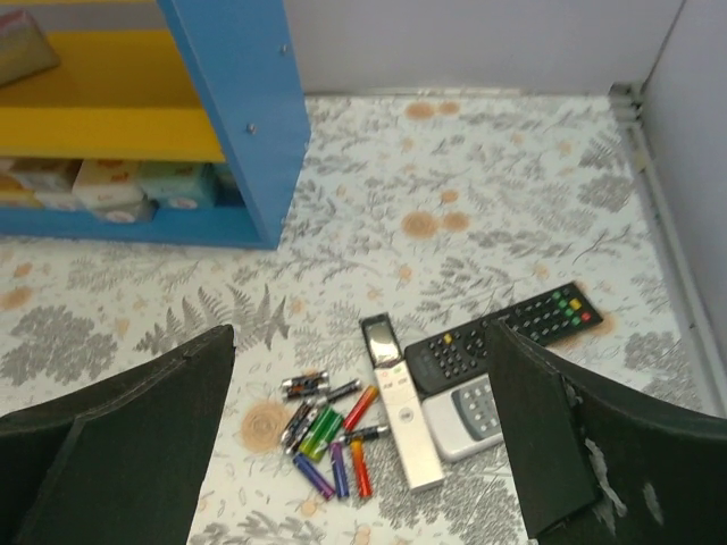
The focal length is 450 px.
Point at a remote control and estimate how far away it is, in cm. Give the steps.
Location: (415, 445)
Edges: (374, 315), (428, 488)
Apparent span = sqrt((428 - 374)^2 + (488 - 315)^2) = 181 px
Actual span ≈ 15.0 cm
Depth = focal length * actual span / apparent span = 450 * 15.0 / 181 = 37.3 cm
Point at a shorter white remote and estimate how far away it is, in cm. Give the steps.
Location: (460, 414)
Edges: (452, 388), (478, 451)
Apparent span = sqrt((478 - 452)^2 + (451 - 388)^2) = 68 px
Actual span ≈ 5.3 cm
Depth = focal length * actual span / apparent span = 450 * 5.3 / 68 = 35.1 cm
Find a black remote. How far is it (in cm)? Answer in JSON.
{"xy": [450, 358], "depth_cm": 38.4}
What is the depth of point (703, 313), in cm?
42.2
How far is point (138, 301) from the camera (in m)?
0.474
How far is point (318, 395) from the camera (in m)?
0.394
